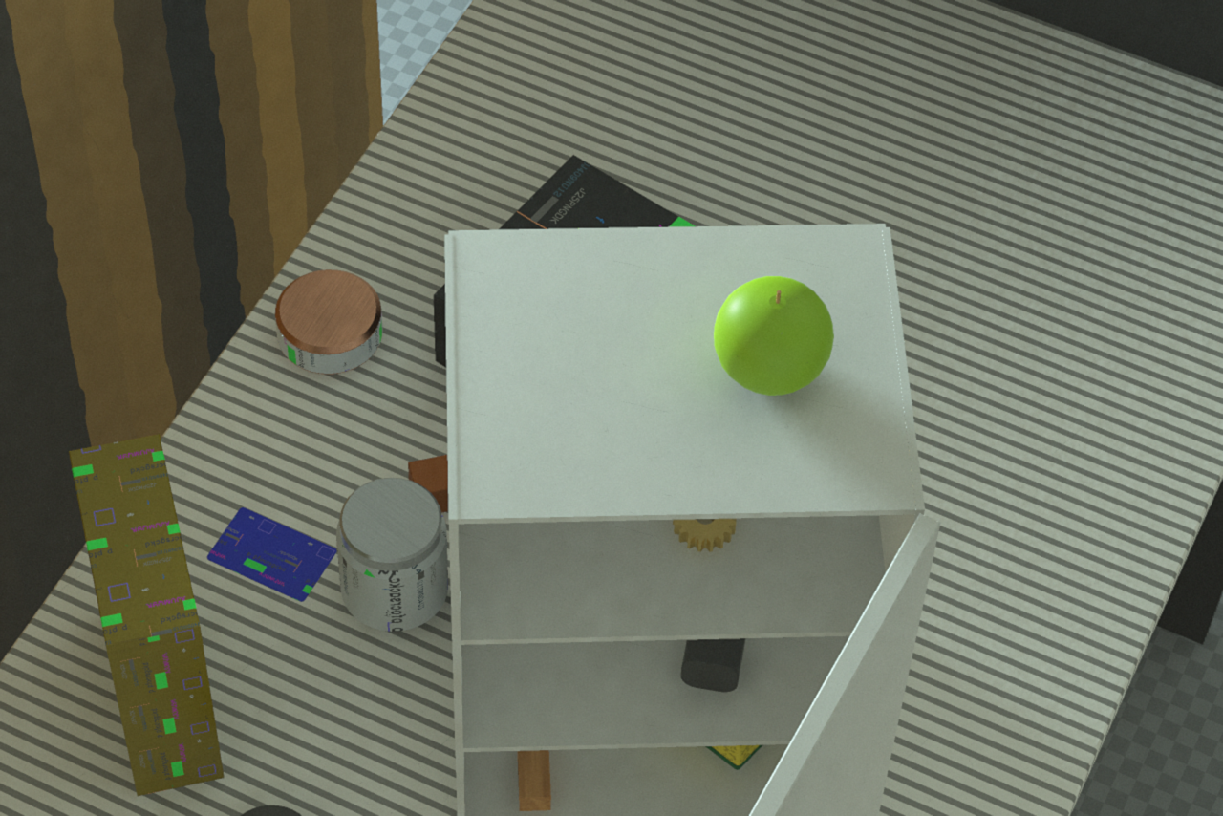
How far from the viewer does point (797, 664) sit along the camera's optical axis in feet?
6.890

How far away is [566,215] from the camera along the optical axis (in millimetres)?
2403

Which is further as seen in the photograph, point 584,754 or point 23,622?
point 23,622

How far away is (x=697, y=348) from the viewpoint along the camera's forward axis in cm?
190.4

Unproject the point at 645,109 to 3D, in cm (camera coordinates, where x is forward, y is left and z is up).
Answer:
(258.7, -2.9, 25.6)

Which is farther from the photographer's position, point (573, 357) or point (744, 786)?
point (744, 786)

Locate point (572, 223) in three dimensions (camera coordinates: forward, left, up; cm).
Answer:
(239.9, 3.1, 14.7)

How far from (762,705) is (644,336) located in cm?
31.5

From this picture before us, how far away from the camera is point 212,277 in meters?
2.983

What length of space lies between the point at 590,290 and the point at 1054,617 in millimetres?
564

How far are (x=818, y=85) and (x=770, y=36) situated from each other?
6.8 centimetres

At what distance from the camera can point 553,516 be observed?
1.827 meters

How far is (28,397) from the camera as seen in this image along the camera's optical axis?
2692mm

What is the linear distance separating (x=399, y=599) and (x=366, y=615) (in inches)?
1.59

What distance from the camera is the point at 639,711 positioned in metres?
2.075

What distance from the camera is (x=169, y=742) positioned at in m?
2.140

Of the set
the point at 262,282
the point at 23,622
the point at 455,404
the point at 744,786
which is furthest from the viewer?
the point at 262,282

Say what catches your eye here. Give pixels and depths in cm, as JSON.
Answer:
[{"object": "plug", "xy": [713, 663], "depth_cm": 205.7}, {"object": "can", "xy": [329, 321], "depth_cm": 240.2}]
